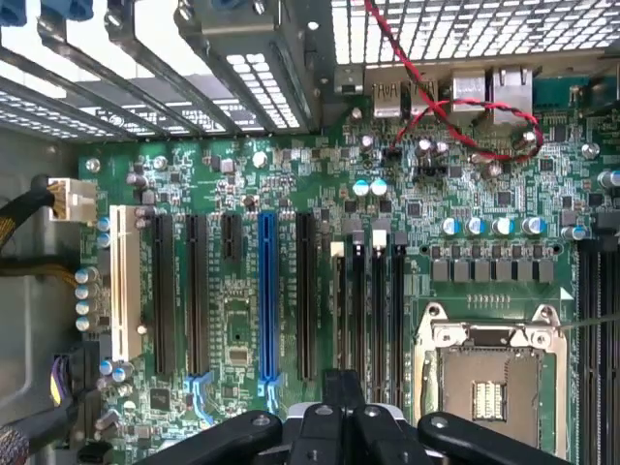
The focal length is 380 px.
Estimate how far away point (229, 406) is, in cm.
21.7
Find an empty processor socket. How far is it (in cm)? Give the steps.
Pixel: (489, 387)
Endpoints: (441, 396), (537, 397)
Size in pixels = √((537 - 441)² + (397 - 396)²) = 96 px
Physical size ≈ 4.9 cm
Distance = focal length · physical size / size in pixels = 380 · 4.9 / 96 = 19.4 cm
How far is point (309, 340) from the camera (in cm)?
20.5
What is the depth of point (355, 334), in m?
0.206
